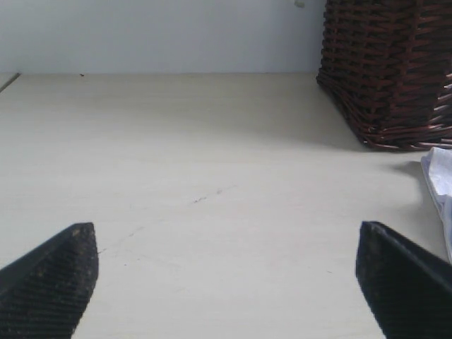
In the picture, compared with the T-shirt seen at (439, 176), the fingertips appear lower.
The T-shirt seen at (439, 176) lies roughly 15.1 in from the fingertips.
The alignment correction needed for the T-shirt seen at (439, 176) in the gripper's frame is 9.8 in to the right and 3.8 in down.
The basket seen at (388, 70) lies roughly 14.1 in from the fingertips.
